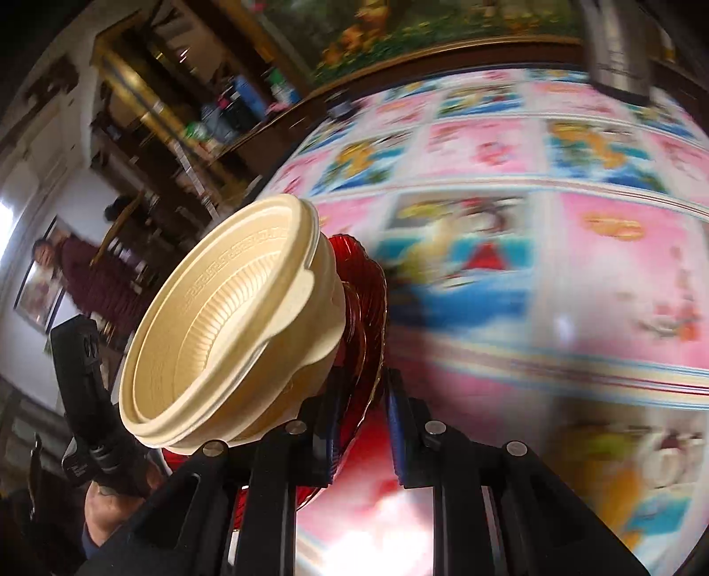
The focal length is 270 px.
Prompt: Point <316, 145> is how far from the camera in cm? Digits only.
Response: 44.6

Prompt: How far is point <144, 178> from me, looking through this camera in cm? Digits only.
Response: 243.2

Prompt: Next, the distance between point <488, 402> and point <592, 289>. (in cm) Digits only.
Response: 9.3

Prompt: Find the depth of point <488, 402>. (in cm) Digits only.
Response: 12.4

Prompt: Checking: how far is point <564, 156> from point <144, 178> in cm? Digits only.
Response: 407.8

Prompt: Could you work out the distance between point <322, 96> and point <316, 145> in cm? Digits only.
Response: 102.1

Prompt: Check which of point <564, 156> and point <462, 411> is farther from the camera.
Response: point <564, 156>

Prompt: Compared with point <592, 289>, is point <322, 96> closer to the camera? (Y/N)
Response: N

